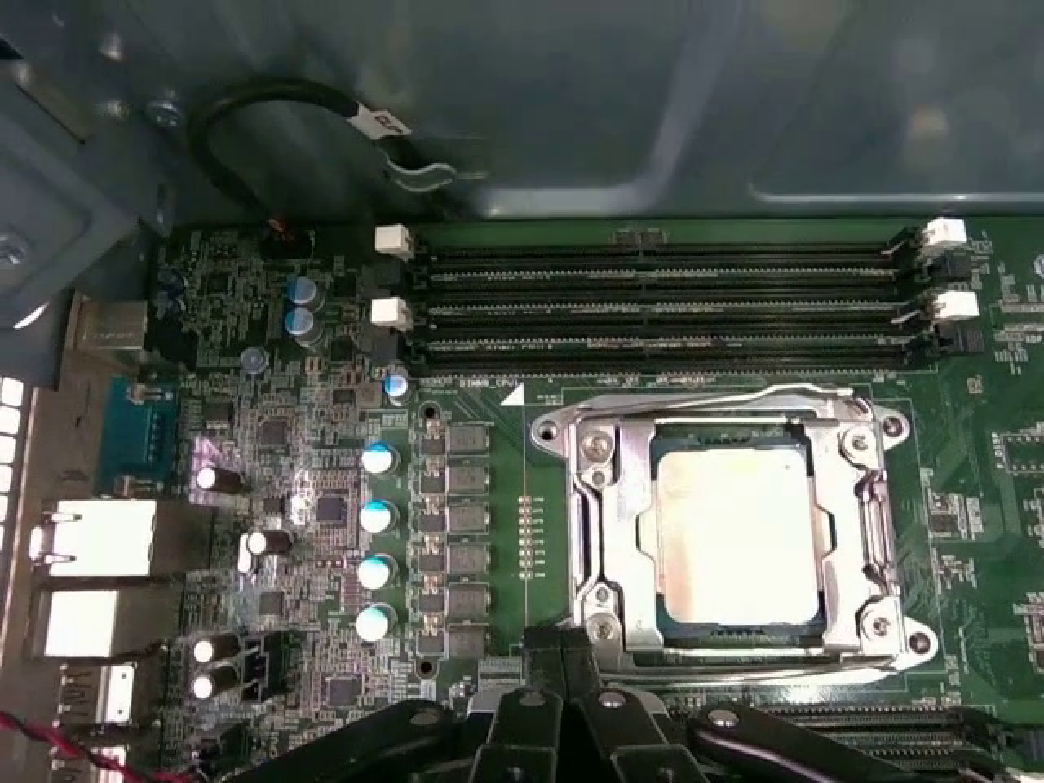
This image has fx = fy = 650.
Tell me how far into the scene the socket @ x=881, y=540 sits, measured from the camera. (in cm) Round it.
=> 17 cm
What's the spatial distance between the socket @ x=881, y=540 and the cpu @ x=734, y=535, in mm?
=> 39 mm
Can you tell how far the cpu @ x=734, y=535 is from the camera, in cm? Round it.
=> 16 cm
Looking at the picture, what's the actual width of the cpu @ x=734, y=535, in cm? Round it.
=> 4 cm
